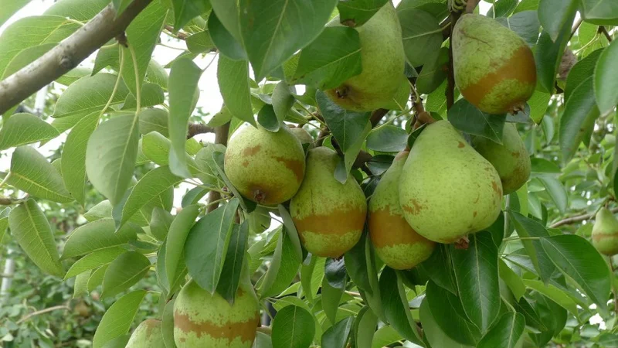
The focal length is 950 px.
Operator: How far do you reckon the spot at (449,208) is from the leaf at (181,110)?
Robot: ~0.233 m
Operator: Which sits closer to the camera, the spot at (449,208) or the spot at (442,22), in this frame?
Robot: The spot at (449,208)
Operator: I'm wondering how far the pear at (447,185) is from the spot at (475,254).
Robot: ~0.095 m
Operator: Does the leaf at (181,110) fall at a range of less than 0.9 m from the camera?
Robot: Yes
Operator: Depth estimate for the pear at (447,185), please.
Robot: ~0.766 m
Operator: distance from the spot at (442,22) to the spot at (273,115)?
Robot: ~0.197 m
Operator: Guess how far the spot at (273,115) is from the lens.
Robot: ~0.857 m
